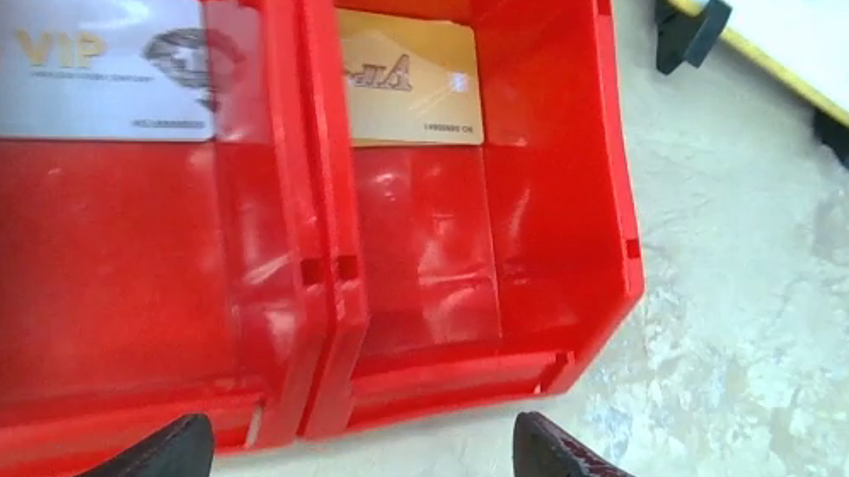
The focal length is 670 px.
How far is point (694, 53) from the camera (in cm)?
32.2
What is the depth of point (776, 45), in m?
0.344
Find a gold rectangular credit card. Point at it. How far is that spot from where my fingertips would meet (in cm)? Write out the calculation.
Where the fingertips would meet: at (360, 429), depth ≈ 14.8 cm
Gold rectangular credit card: at (410, 68), depth ≈ 28.7 cm
Ahead = object depth - fingertip depth = 28.7 - 14.8 = 13.9 cm
Right of the fingertips ≈ 1.4 cm
Down from the fingertips ≈ -13.3 cm
Straight-line distance = sqrt(ahead^2 + right^2 + down^2) = sqrt(13.9^2 + 1.4^2 + (-13.3)^2) = 19.3 cm
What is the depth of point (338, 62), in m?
0.189
